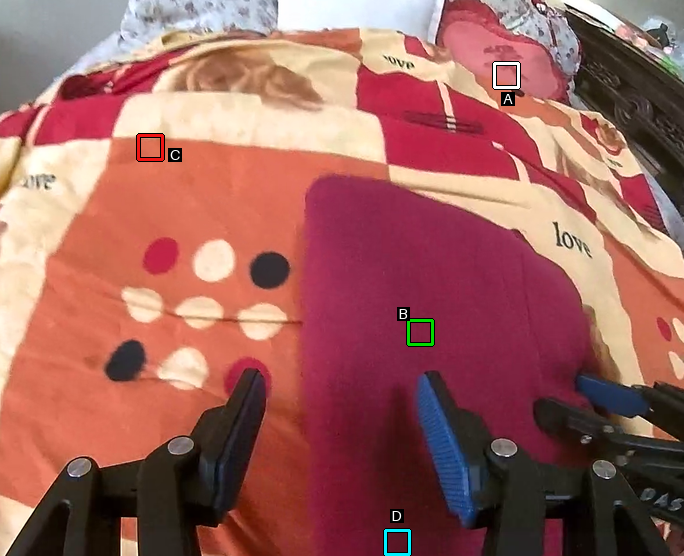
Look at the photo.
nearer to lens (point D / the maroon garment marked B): Point D.
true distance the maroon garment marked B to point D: 0.096 m.
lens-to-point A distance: 0.724 m.
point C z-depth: 0.278 m.
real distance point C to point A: 0.828 m.
